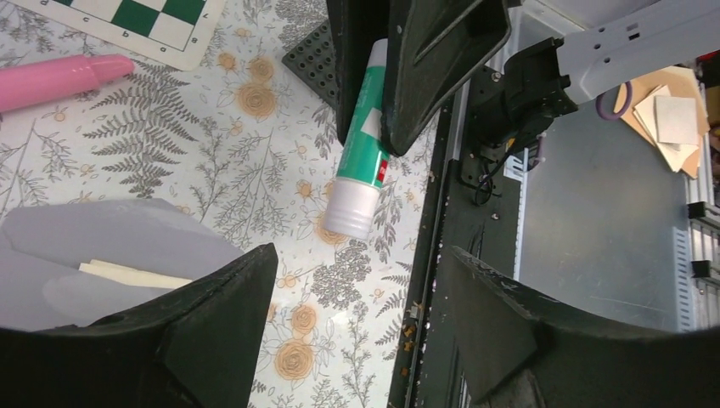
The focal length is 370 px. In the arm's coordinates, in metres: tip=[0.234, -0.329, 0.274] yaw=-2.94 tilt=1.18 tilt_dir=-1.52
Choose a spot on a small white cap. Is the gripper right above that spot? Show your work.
Small white cap: pixel (353, 199)
Going straight down, the gripper lands at: (274, 291)
Gap right in the picture ≈ -0.005 m (measured in the arm's xy plane; from this camera angle, the point appears right of the landing spot)
Gap up in the picture ≈ 0.019 m
Picture right, in the arm's axes = (cos(yaw), sin(yaw)) = (cos(-2.94), sin(-2.94)) = (-0.980, -0.200)
Picture up, in the arm's axes = (-sin(yaw), cos(yaw)) = (0.200, -0.980)
Move = gap right * picture right + gap up * picture up = -0.005 * (-0.980, -0.200) + 0.019 * (0.200, -0.980) = (0.009, -0.018) m
Target = tip + move = (0.234, -0.329) + (0.009, -0.018) = (0.243, -0.347) m
Length of the move = sqrt(0.009^2 + (-0.018)^2) = 0.02012 m
Lined up (within 0.02 m)? 0.02012 >= 0.02, so no
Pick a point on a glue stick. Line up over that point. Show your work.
Glue stick: pixel (363, 161)
Going straight down, the gripper lands at: (274, 291)
Gap right in the picture ≈ -0.002 m
Gap up in the picture ≈ 0.033 m
Picture right, in the arm's axes = (cos(yaw), sin(yaw)) = (cos(-2.94), sin(-2.94)) = (-0.980, -0.200)
Picture up, in the arm's axes = (-sin(yaw), cos(yaw)) = (0.200, -0.980)
Move = gap right * picture right + gap up * picture up = -0.002 * (-0.980, -0.200) + 0.033 * (0.200, -0.980) = (0.009, -0.032) m
Target = tip + move = (0.234, -0.329) + (0.009, -0.032) = (0.243, -0.361) m
Length of the move = sqrt(0.009^2 + (-0.032)^2) = 0.033 m
Already lined up (within 0.02 m)? 0.033 >= 0.02, so no
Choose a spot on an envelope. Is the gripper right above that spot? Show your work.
Envelope: pixel (136, 234)
Going straight down, the gripper lands at: (274, 291)
Gap right in the picture ≈ -0.134 m
Gap up in the picture ≈ 0.050 m
Picture right, in the arm's axes = (cos(yaw), sin(yaw)) = (cos(-2.94), sin(-2.94)) = (-0.980, -0.200)
Picture up, in the arm's axes = (-sin(yaw), cos(yaw)) = (0.200, -0.980)
Move = gap right * picture right + gap up * picture up = -0.134 * (-0.980, -0.200) + 0.050 * (0.200, -0.980) = (0.141, -0.022) m
Target = tip + move = (0.234, -0.329) + (0.141, -0.022) = (0.375, -0.351) m
Length of the move = sqrt(0.141^2 + (-0.022)^2) = 0.143 m
Lined up (within 0.02 m)? 0.143 >= 0.02, so no
